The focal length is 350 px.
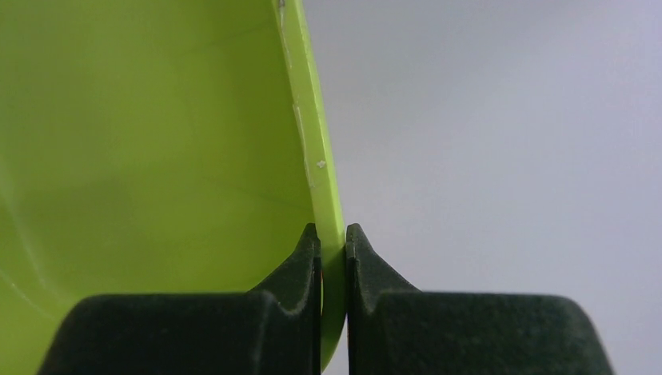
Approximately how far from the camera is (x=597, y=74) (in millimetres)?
356

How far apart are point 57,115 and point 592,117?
483mm

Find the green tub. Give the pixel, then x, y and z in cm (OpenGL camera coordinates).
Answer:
(153,115), at (-11.0, 4.5, -21.6)

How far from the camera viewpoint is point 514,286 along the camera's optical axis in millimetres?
407

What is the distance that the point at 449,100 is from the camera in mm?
406

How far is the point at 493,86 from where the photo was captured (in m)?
0.388

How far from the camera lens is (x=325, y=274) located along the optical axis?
11.5 centimetres

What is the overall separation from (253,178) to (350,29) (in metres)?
0.306

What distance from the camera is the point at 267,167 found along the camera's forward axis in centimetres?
20.2

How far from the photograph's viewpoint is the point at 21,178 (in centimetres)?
24.3

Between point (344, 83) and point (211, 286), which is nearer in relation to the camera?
point (211, 286)

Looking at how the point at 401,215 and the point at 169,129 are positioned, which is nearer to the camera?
the point at 169,129

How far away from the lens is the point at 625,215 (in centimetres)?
36.2

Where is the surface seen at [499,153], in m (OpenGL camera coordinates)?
(0.195, 0.040, -0.395)

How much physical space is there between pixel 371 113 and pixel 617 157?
0.275m

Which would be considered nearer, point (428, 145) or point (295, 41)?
point (295, 41)

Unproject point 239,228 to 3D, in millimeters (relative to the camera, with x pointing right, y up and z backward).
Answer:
(-57, -25, -215)

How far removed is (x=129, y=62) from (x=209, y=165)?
79mm
